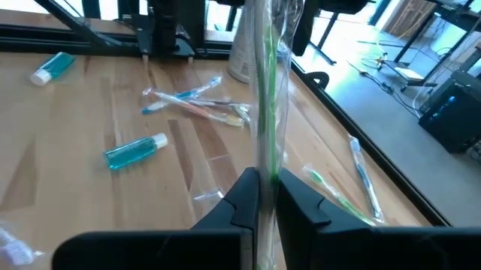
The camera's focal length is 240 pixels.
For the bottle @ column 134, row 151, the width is 3.2 cm.
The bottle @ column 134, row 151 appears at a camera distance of 36.7 cm.
